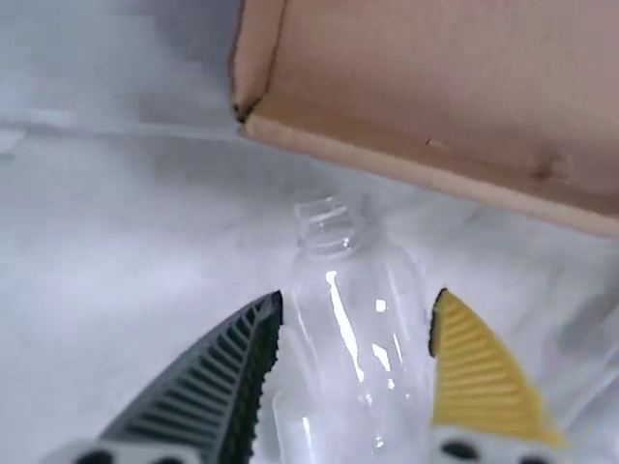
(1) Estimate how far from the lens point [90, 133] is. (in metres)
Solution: 0.128 metres
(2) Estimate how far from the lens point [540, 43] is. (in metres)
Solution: 0.126 metres
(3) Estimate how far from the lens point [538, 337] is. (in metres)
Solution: 0.159 metres
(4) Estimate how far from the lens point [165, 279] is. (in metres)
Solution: 0.144 metres
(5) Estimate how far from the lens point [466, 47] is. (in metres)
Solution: 0.124 metres
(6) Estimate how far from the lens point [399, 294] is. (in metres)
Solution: 0.150 metres
